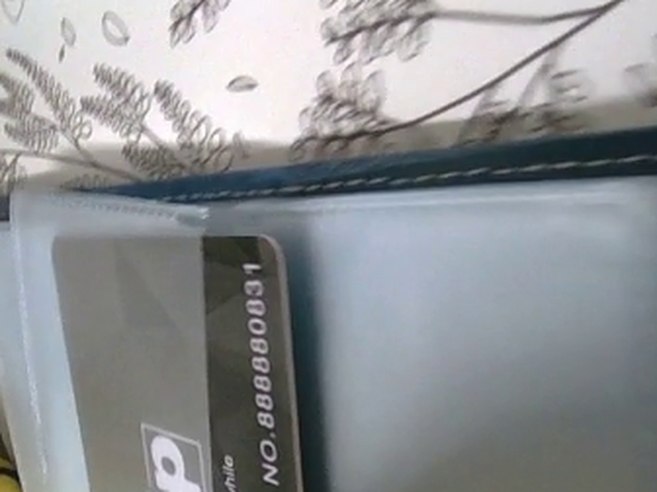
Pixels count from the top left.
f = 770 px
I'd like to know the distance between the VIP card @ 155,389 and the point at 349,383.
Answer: Approximately 1.3 in
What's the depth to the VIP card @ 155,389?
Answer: Approximately 4.1 in
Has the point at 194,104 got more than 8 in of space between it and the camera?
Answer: No
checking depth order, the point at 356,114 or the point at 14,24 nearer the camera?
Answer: The point at 356,114
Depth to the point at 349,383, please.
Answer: Approximately 3.3 in
